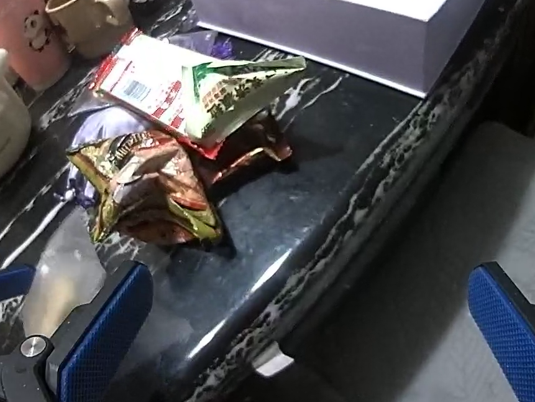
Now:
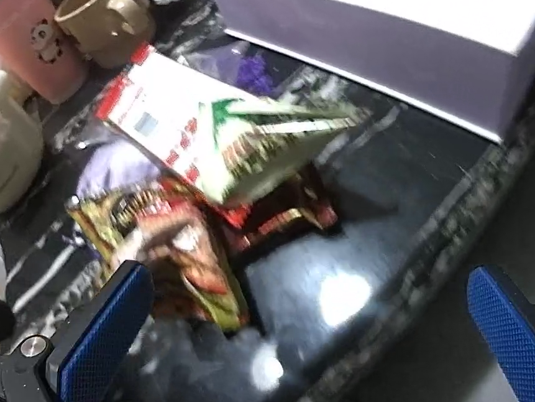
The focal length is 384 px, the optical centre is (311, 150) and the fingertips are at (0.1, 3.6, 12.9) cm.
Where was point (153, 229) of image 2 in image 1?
[147, 157]
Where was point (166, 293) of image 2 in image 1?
[152, 218]
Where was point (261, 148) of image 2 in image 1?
[233, 91]
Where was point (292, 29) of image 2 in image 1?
[255, 18]
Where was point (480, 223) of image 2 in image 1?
[410, 159]
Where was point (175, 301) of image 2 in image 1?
[159, 226]
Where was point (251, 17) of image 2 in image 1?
[221, 9]
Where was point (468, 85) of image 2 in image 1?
[396, 52]
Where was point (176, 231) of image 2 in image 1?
[165, 161]
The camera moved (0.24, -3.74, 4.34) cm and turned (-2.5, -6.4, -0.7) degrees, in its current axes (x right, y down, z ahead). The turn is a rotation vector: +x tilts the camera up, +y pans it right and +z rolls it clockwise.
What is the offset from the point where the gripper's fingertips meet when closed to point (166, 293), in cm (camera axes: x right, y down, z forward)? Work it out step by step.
In image 1: (152, 218)
Lens distortion: too large to triangulate
Estimated depth ≈ 15.6 cm
Right of the camera ≈ -6.5 cm
Down from the camera ≈ 6.4 cm
From the fingertips = (right, down, depth) − fingertips = (-6.5, 6.4, 15.6) − (0.1, 3.6, 12.9) = (-6.6, 2.8, 2.7) cm
Between the fingers? no
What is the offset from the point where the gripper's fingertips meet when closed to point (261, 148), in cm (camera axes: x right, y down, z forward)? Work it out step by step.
In image 1: (233, 91)
Lens distortion: small
Without the rotation = (233, 91) rotated by (2.5, 6.4, 0.7) degrees = (277, 74)
Parallax in y = 74 − 148 = -74 px
Pixels from centre = 74 − 150 = -76 px
Depth = (focal length × move down − pixels from centre × move ahead) ÷ parallax = (384 × (-3.74) − (-76) × 4.34) ÷ (-74) = (-1436.16 − (-329.84)) ÷ (-74) = -1106.32 ÷ (-74) = 15.0 cm
Right of the camera = (x − centre x) × depth ÷ focal length = (261 − 311) × 15.0 ÷ 384 = -2.0 cm
Down from the camera = (y − centre y) × depth ÷ focal length = (148 − 150) × 15.0 ÷ 384 = -0.1 cm
From the fingertips = (right, down, depth) − fingertips = (-2.0, -0.1, 15.0) − (0.1, 3.6, 12.9) = (-2.1, -3.7, 2.1) cm
Between the fingers? no
